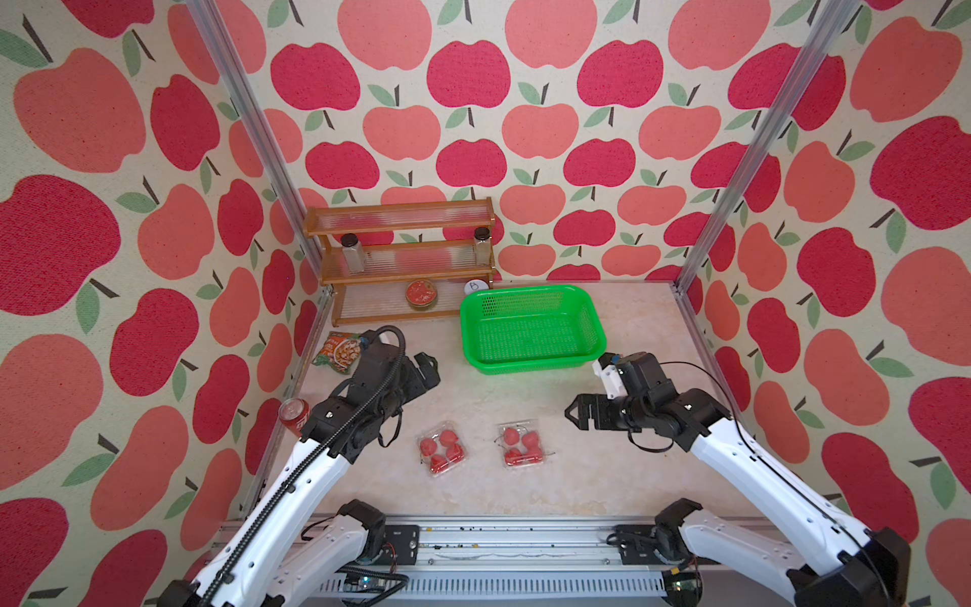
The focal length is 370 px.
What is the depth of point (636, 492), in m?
0.82
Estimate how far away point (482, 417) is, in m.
0.94
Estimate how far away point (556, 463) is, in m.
0.86
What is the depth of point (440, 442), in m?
0.88
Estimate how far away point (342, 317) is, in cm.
114.8
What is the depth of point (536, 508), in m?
0.80
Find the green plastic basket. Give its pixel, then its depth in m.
(505, 331), 1.110 m
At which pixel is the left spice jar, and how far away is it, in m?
(353, 252), 0.989 m
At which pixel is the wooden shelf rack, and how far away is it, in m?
(387, 262), 1.168 m
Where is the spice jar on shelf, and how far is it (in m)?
(482, 248), 1.018 m
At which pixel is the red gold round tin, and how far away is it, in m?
(421, 293), 1.148 m
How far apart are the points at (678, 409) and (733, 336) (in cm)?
62.7
